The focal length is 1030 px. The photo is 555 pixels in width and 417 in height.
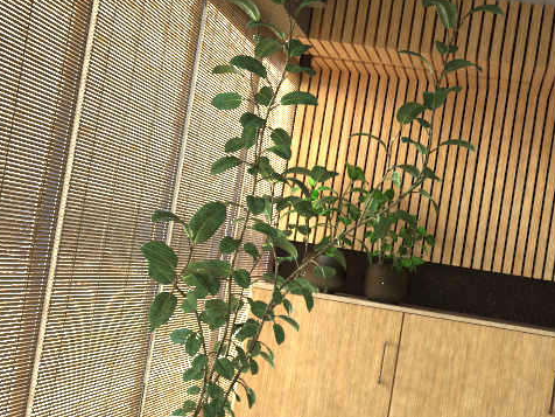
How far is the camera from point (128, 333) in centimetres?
566

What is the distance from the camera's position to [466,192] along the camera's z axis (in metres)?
8.18

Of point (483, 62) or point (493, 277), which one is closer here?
point (483, 62)

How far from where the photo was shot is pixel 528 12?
7.06 meters

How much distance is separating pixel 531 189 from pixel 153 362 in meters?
3.69

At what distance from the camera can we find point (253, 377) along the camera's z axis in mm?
7816

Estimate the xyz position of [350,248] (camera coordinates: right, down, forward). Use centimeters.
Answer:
(59, 32, 834)

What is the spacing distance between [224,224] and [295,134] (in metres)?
1.60

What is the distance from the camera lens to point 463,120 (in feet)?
27.6

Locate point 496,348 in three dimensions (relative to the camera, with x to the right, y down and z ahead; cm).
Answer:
(159, 102, 747)

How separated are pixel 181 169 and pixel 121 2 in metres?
1.39

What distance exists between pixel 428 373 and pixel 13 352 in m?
4.17

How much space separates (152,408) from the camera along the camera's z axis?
590 centimetres

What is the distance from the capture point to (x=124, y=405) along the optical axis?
5.39 metres

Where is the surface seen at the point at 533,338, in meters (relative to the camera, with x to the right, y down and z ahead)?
(1.86, 0.94, 7.42)

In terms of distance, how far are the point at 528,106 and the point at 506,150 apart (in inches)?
15.1

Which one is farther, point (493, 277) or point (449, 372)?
point (493, 277)

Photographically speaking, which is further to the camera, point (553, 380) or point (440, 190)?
point (440, 190)

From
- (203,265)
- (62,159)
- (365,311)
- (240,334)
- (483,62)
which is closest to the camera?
(62,159)

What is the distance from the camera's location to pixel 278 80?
775 cm

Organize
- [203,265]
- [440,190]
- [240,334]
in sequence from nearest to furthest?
[203,265], [240,334], [440,190]

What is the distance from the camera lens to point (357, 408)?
7644 millimetres

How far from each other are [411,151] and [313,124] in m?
0.90
